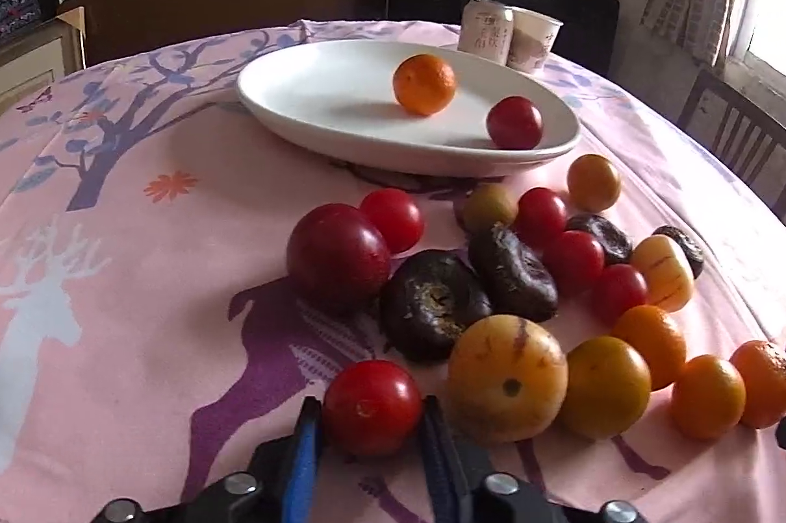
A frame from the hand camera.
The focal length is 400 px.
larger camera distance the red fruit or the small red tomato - the red fruit
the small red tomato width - 28 mm
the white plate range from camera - 277 mm
